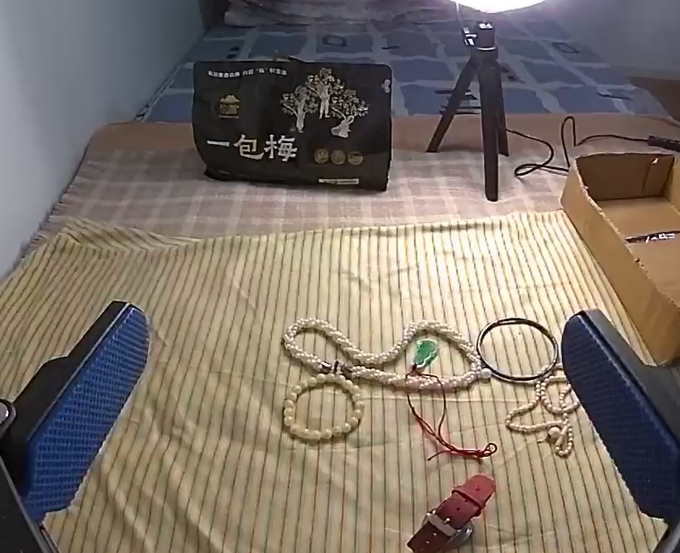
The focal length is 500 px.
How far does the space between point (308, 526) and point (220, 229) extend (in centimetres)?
32.9

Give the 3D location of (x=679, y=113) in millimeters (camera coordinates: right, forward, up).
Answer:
(1291, 1492, 545)

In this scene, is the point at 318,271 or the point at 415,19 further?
the point at 415,19

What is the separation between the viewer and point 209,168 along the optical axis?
0.611 metres

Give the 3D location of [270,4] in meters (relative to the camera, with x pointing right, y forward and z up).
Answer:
(-0.180, 1.106, 0.672)

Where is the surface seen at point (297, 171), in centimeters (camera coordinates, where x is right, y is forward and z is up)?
(-5.0, 56.9, 12.1)

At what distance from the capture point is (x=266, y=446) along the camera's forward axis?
1.137ft

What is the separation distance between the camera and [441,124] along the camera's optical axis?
24.19 inches

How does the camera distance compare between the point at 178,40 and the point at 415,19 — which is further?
the point at 415,19

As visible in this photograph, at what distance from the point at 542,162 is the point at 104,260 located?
1.814 ft

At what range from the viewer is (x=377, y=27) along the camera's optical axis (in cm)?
112.4

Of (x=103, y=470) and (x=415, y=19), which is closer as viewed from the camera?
(x=103, y=470)

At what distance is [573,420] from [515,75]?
2.535 ft

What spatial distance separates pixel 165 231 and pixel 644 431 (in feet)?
1.687

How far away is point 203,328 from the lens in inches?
16.61

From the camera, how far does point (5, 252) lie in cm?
45.7

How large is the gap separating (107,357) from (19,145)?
1.690 feet

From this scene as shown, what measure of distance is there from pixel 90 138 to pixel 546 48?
1.028 m

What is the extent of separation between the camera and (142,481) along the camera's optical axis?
1.042 ft

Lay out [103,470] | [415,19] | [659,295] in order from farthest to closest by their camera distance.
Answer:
[415,19] → [659,295] → [103,470]

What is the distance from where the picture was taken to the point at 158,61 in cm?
87.7

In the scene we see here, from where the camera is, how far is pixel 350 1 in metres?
1.120

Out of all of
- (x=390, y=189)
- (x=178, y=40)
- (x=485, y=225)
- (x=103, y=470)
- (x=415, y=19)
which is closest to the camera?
(x=103, y=470)
